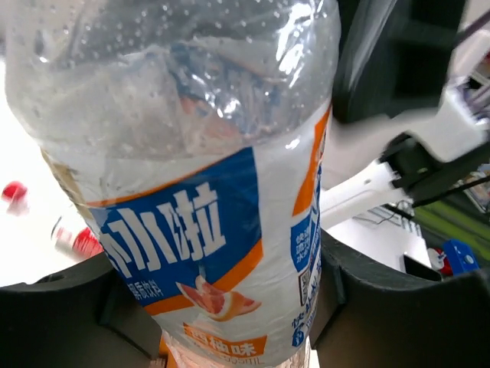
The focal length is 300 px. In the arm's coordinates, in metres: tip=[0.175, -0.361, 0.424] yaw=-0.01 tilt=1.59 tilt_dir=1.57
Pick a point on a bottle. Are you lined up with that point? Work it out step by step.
Bottle: at (176, 115)
Spot straight below the gripper: (235, 220)
Offset right in the image ≈ -0.045 m
Offset up in the image ≈ -0.035 m (as if seen from straight overhead; perspective puts the point's pixel above the landing spot)
Image right, in the arm's axes = (cos(yaw), sin(yaw)) = (cos(-0.01), sin(-0.01)) = (1.000, -0.010)
Image up, in the arm's axes = (-sin(yaw), cos(yaw)) = (0.010, 1.000)
Move = offset right × image right + offset up × image up = -0.045 × (1.000, -0.010) + (-0.035) × (0.010, 1.000) = (-0.045, -0.035) m
Goal = tip + move = (0.175, -0.361) + (-0.045, -0.035) = (0.130, -0.396) m
Distance to move = √((-0.045)² + (-0.035)²) = 0.057 m
Lined up (within 0.02 m)? 0.057 ≥ 0.02, so no
